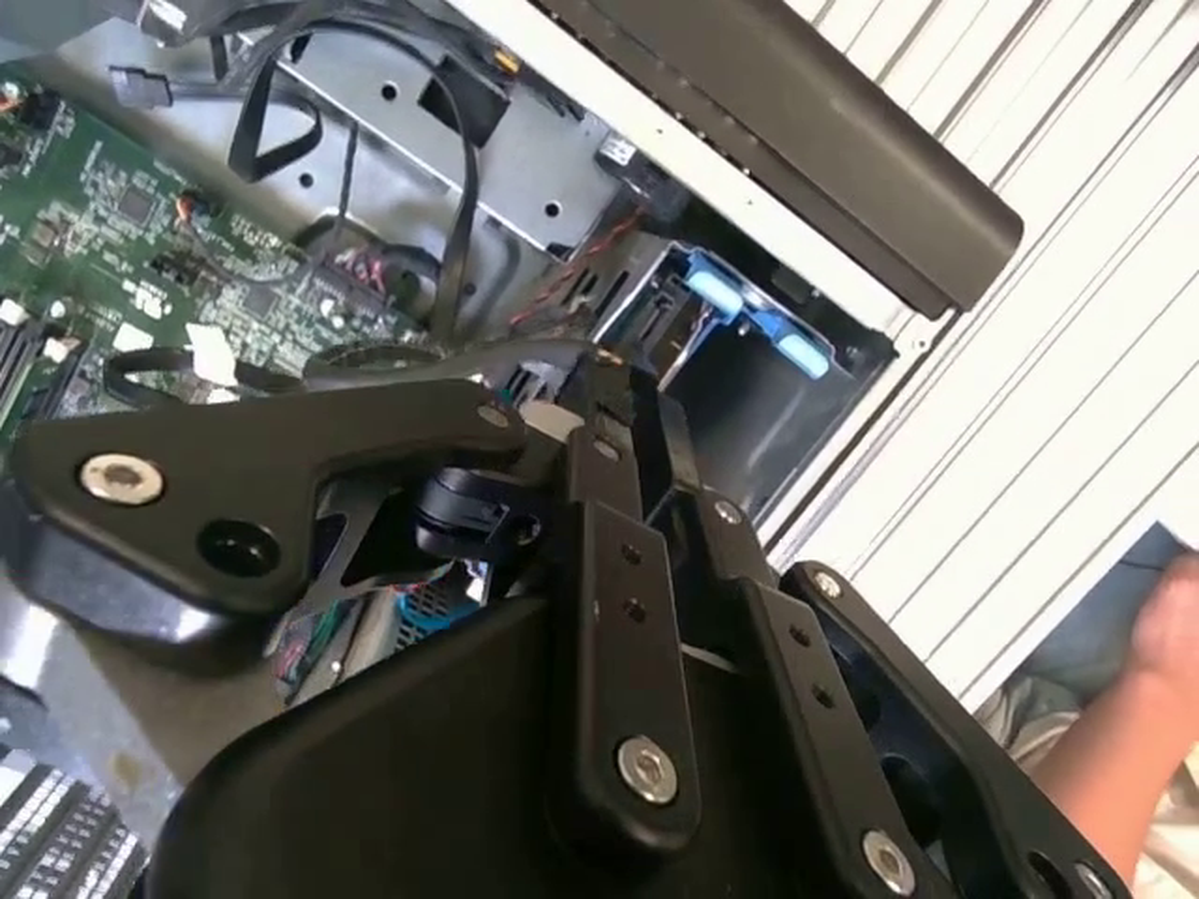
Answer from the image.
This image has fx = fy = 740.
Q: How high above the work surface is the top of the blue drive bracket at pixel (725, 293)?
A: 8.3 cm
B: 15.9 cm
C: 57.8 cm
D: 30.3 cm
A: B
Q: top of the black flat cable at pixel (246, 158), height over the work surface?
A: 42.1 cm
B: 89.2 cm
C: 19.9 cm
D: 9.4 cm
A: D
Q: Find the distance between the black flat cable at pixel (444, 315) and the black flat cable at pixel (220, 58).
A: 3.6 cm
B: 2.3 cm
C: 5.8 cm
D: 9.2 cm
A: D
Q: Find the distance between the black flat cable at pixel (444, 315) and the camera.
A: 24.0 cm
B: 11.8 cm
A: A
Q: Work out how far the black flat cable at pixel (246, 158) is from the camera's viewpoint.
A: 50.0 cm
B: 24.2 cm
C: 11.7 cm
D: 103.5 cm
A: B
